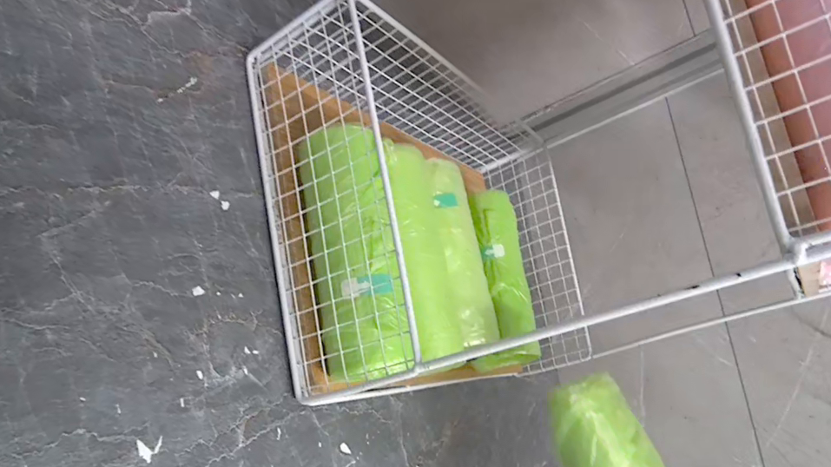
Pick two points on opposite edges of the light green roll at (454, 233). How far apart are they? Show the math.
Physical size ≈ 12.8 cm
Edge pixels: (436, 158), (481, 343)
Size in the image = √((481 - 436)² + (343 - 158)²) = 190 px
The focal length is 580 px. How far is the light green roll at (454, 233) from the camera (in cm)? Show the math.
Depth = focal length × physical size / size in the image = 580 × 12.8 / 190 = 39.1 cm
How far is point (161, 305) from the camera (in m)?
0.265
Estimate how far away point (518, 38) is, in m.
0.610
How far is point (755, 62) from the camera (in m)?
0.211
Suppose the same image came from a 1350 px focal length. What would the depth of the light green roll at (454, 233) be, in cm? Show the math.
Depth = focal length × physical size / size in the image = 1350 × 12.8 / 190 = 90.9 cm
